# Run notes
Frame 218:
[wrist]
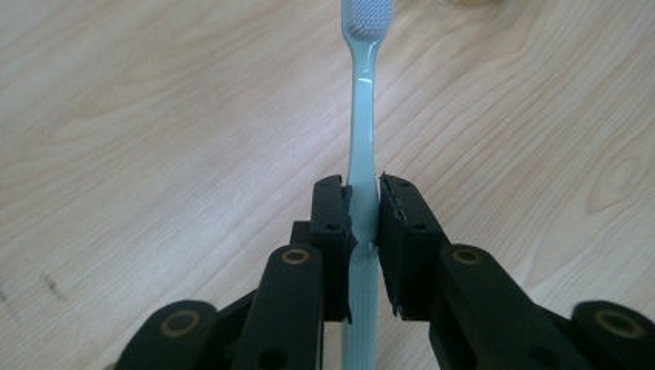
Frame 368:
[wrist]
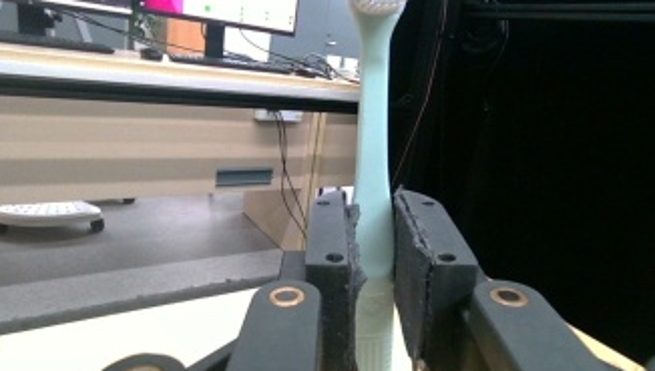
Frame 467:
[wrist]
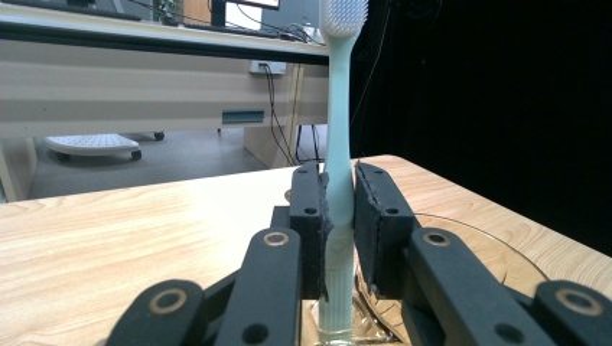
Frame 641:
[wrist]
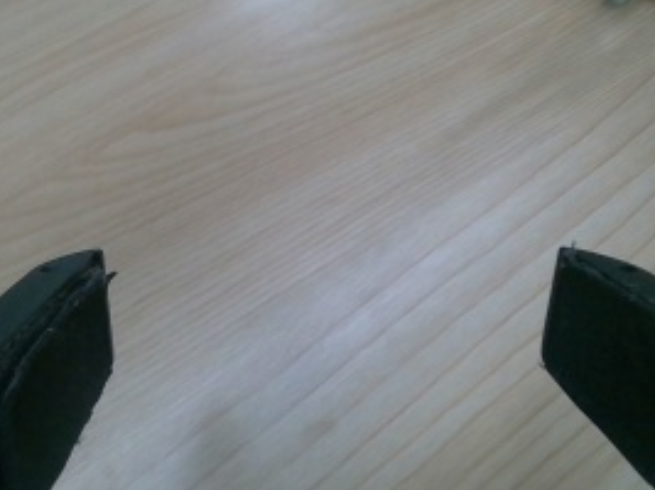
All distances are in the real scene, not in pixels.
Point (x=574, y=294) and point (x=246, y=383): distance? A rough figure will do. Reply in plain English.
The distance from point (x=574, y=294) to point (x=246, y=383) is 0.10 metres.
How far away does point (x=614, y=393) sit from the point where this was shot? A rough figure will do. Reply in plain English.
Point (x=614, y=393) sits 0.09 metres from the camera.
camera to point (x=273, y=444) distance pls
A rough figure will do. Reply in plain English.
Point (x=273, y=444) has a depth from the camera of 0.15 metres.
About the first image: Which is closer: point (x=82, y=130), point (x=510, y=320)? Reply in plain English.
Measured from the camera, the closer of point (x=82, y=130) and point (x=510, y=320) is point (x=510, y=320).
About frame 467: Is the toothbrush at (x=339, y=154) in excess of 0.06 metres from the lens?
yep
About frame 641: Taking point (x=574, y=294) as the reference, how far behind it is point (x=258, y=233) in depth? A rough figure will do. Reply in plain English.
Relative to point (x=574, y=294), point (x=258, y=233) is further back by 0.08 metres.
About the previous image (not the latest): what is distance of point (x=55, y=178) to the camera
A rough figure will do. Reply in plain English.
The camera sees point (x=55, y=178) at a depth of 1.49 metres.
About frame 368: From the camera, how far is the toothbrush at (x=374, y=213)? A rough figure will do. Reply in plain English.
The z-distance from the camera to the toothbrush at (x=374, y=213) is 0.12 metres.
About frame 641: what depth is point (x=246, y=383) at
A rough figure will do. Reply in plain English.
Point (x=246, y=383) appears at a camera distance of 0.16 metres.
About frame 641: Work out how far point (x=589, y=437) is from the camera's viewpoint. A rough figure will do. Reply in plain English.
Relative to the camera, point (x=589, y=437) sits at a depth of 0.16 metres.
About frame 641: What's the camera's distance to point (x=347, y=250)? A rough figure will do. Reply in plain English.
The camera is separated from point (x=347, y=250) by 0.18 metres.
